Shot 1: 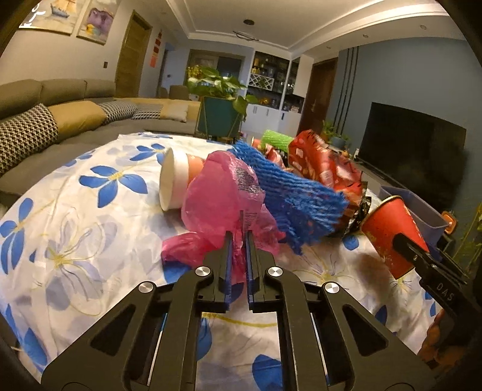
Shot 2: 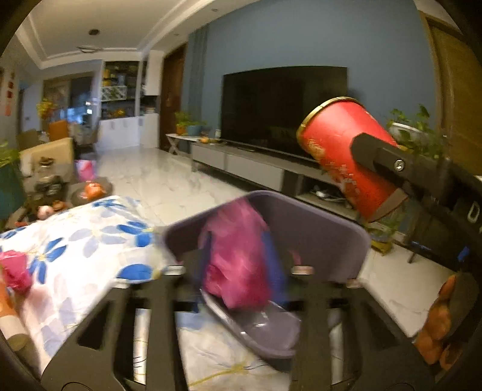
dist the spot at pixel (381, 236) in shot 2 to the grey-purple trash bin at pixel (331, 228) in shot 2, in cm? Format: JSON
{"result_cm": 116}
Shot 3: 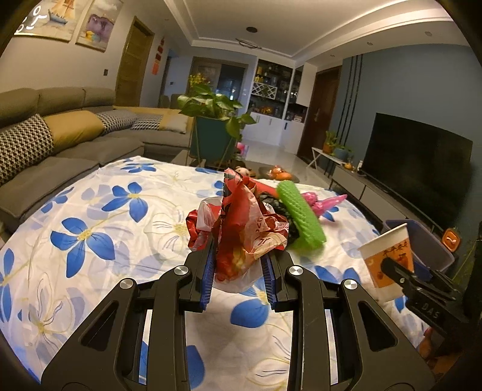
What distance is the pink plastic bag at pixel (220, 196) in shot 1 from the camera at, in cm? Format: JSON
{"result_cm": 13}
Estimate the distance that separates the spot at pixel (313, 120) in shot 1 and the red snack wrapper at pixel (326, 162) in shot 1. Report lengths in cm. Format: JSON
{"result_cm": 406}
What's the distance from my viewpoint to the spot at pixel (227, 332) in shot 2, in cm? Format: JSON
{"result_cm": 14}
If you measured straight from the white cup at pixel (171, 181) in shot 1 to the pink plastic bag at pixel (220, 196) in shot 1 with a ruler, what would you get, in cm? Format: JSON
{"result_cm": 7}
